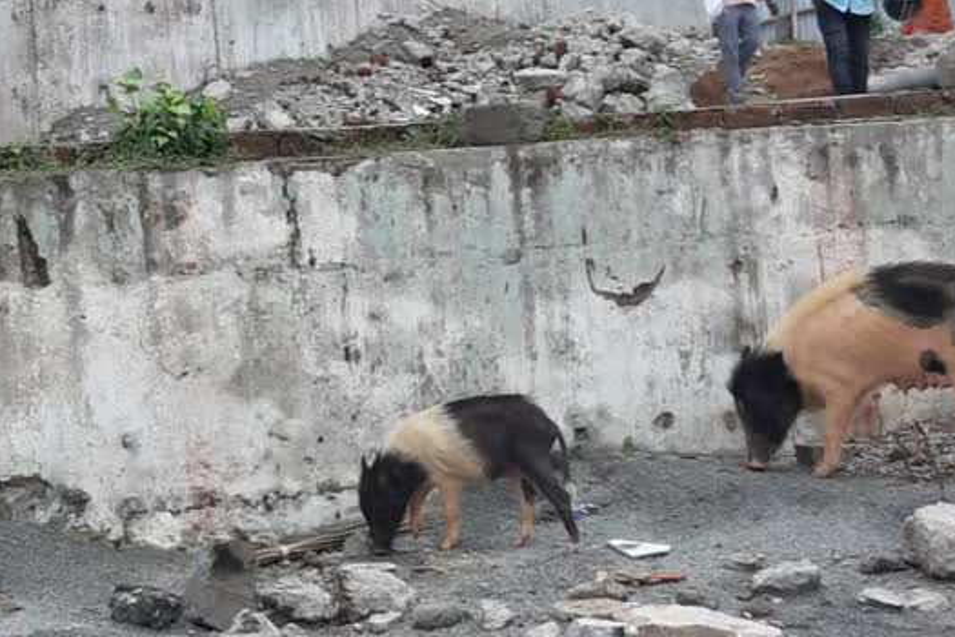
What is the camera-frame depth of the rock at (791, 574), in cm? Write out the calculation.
Edge pixels: (751, 581), (822, 574)
Physical span across the line of sight: about 27.0 cm
Span in the image = sqrt((822 - 751)^2 + (581 - 574)^2) = 71 px
Focal length: about 1780 px
Depth = focal length * physical span / span in the image = 1780 * 27.0 / 71 = 676.9 cm
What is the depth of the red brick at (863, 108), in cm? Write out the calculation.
Edge pixels: (836, 108), (893, 104)
Physical span across the line of sight: about 28.3 cm
Span in the image = sqrt((893 - 836)^2 + (108 - 104)^2) = 57 px
Depth = focal length * physical span / span in the image = 1780 * 28.3 / 57 = 883.8 cm
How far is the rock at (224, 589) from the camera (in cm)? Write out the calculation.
Edge pixels: (219, 539), (219, 630)
Physical span across the line of sight: about 33.7 cm
Span in the image = 630 - 539 = 91 px
Depth = focal length * physical span / span in the image = 1780 * 33.7 / 91 = 659.2 cm
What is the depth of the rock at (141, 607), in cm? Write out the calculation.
Edge pixels: (108, 600), (183, 613)
Physical span across the line of sight: about 27.6 cm
Span in the image = sqrt((183 - 108)^2 + (613 - 600)^2) = 76 px
Depth = focal length * physical span / span in the image = 1780 * 27.6 / 76 = 646.4 cm
